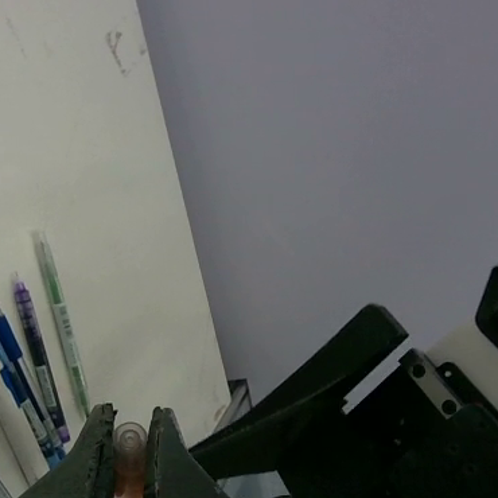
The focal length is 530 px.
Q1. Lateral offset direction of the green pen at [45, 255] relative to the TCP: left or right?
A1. left

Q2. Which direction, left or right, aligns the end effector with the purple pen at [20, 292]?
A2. left

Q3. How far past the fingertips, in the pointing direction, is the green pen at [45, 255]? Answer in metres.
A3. 0.211

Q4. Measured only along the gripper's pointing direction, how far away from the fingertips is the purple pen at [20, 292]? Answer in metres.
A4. 0.169

